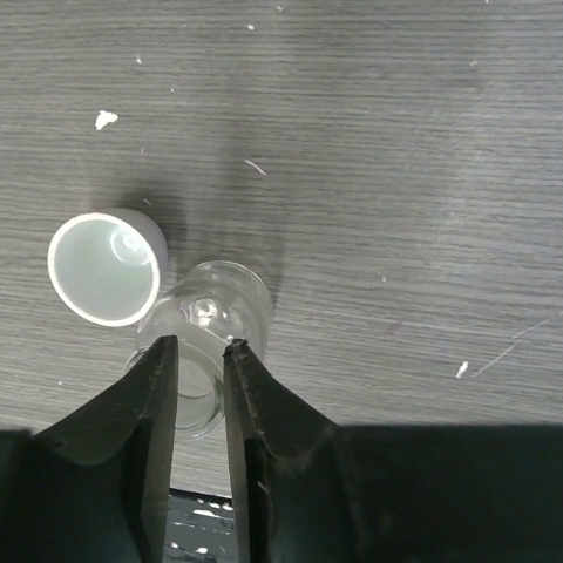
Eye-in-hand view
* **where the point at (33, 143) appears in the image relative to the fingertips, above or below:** above
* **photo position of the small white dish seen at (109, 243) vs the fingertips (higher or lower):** higher
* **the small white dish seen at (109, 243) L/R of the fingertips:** left
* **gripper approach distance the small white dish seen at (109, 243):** 0.06 meters
